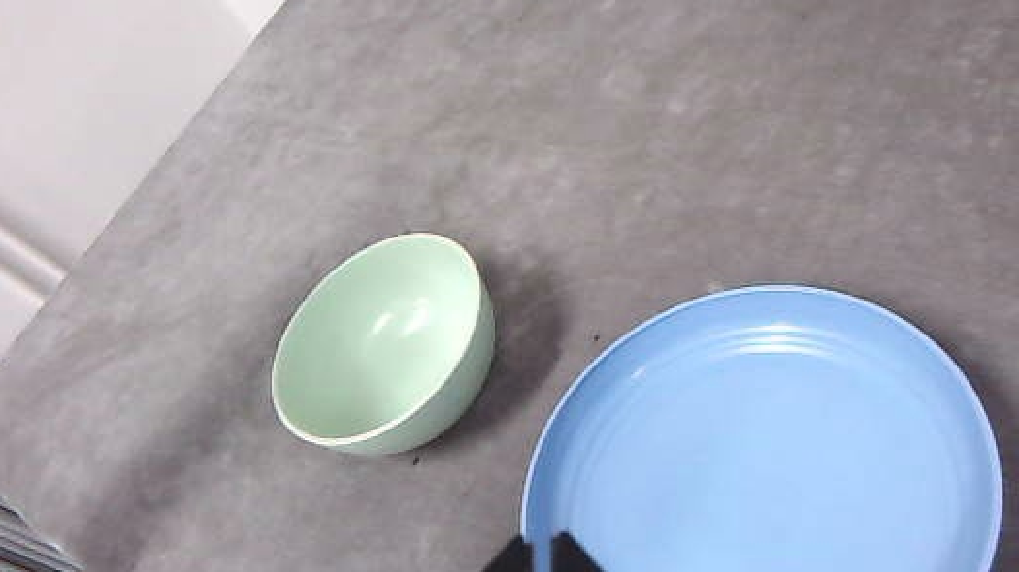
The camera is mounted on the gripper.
How do I get the green bowl located at <381, 361> to the location of the blue plate located at <775, 464>? Answer in camera directions: left/right, up/down, forward/back.
Answer: 7.9 inches to the right, 1.7 inches down, 6.2 inches back.
Does the green bowl located at <381, 361> span less than 2 inches in width? (Y/N)
Answer: N.
